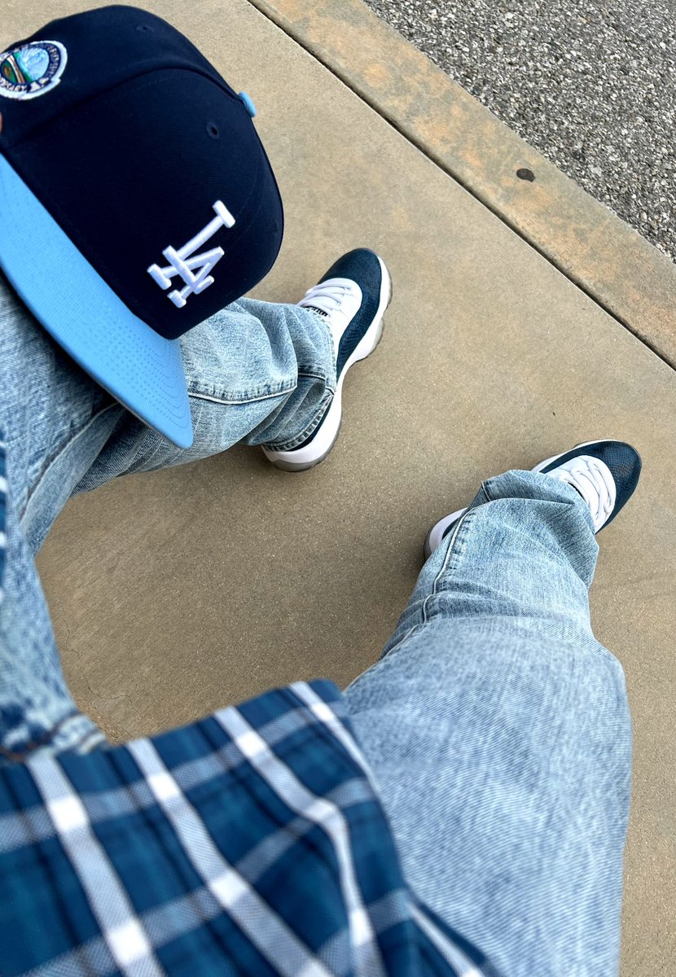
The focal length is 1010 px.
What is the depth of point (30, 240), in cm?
66.7
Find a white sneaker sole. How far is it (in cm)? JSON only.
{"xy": [335, 409], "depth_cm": 102.7}
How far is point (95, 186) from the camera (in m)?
0.672
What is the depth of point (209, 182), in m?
0.698
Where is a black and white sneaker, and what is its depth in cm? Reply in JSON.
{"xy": [351, 336], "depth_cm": 105.0}
